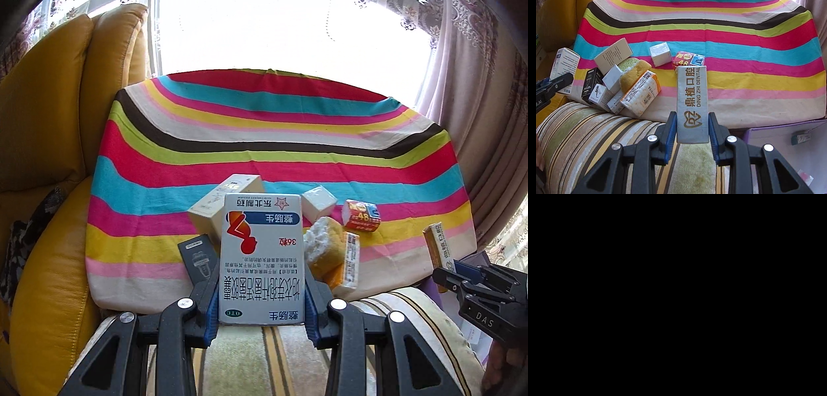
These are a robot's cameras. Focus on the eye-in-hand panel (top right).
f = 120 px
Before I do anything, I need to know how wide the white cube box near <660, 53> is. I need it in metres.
0.04 m

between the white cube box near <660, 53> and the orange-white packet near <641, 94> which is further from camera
the white cube box

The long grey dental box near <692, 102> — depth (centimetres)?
11 cm

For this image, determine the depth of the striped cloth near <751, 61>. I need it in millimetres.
281 mm

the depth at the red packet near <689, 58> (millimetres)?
246 mm

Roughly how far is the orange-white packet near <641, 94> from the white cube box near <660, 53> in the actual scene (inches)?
4 in

